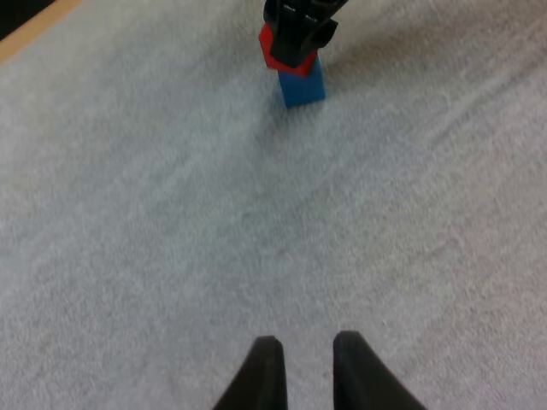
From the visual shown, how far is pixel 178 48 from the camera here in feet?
1.874

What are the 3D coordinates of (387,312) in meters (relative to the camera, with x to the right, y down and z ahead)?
(0.080, 0.075, 0.402)

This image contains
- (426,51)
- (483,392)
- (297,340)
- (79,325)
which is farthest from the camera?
(426,51)

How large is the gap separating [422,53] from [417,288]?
0.235m

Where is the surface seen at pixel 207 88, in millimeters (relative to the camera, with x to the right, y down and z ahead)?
(-79, -130, 538)

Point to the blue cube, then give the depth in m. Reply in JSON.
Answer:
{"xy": [301, 85], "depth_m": 0.483}

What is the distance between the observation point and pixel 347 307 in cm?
40.9

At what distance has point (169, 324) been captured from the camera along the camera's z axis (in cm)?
43.3

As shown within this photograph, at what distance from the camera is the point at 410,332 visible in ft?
1.285

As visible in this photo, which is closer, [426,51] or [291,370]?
[291,370]

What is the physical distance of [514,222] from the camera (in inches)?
16.25

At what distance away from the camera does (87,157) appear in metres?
0.529

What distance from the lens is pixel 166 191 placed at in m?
0.492

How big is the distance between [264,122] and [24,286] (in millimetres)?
268

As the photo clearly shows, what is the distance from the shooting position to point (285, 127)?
49.7 cm

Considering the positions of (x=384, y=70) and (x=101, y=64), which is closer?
(x=384, y=70)

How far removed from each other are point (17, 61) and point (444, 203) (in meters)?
0.511

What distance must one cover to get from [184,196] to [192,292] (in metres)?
0.095
